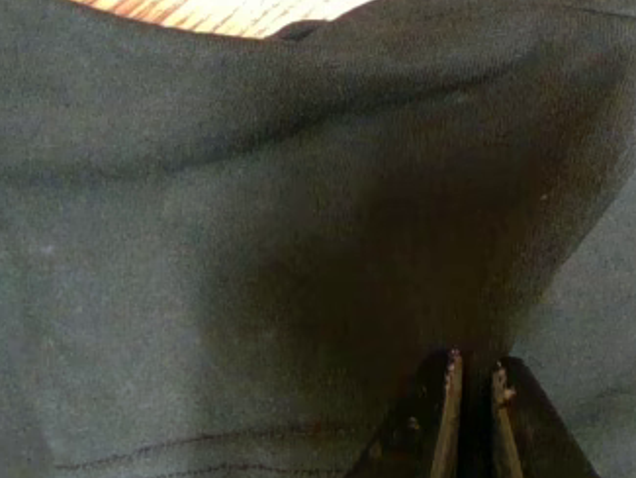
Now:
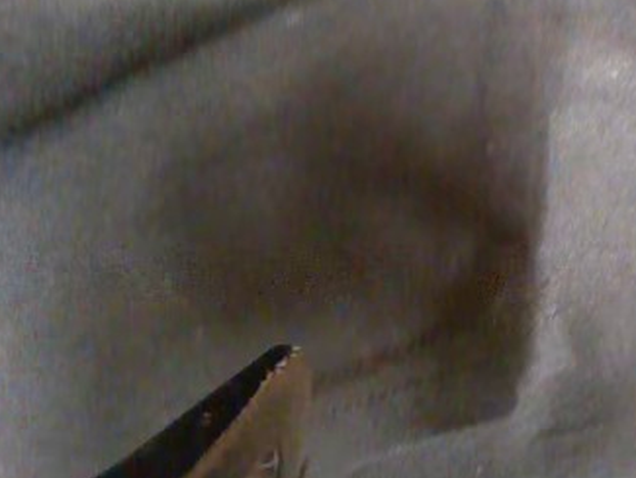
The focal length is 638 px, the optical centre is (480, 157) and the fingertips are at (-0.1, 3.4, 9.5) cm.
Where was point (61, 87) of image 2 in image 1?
[288, 119]
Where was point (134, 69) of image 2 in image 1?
[337, 116]
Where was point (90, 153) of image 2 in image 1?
[297, 171]
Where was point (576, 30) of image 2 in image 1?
out of view
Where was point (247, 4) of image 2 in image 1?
[427, 83]
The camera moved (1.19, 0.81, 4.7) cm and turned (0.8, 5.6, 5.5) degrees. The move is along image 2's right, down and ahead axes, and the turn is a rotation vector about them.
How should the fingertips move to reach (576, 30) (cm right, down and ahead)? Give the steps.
Same point in image 1: out of view, so can't triangulate
Depth: about 12.9 cm
Right of the camera = (x - centre x) * depth / focal length = (576 - 480) * 12.9 / 638 = 1.9 cm
Down from the camera = (y - centre y) * depth / focal length = (30 - 157) * 12.9 / 638 = -2.6 cm
From the fingertips = (right, down, depth) - fingertips = (1.9, -2.6, 12.9) - (-0.1, 3.4, 9.5) = (2.0, -6.0, 3.4) cm
Between the fingers? no
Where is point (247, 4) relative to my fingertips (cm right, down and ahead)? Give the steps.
Same point in image 1: (427, 83)
Lens distortion: small
With the camera's turn undone = (427, 83) rotated by (-0.8, -5.6, -5.5) degrees = (357, 100)
Shift in x = 357 - 247 = 110 px
Pixels from centre = 357 - 480 = -123 px
Depth = (focal length * move right - pixels from centre * move ahead) / shift = (638 * 1.19 - (-123) * 4.7) / 110 = (759.22 - (-578.1)) / 110 = 1337.32 / 110 = 12.2 cm
Right of the camera = (x - centre x) * depth / focal length = (247 - 480) * 12.2 / 638 = -4.5 cm
Down from the camera = (y - centre y) * depth / focal length = (4 - 157) * 12.2 / 638 = -2.9 cm
From the fingertips = (right, down, depth) - fingertips = (-4.5, -2.9, 12.2) - (-0.1, 3.4, 9.5) = (-4.4, -6.3, 2.7) cm
Between the fingers? no
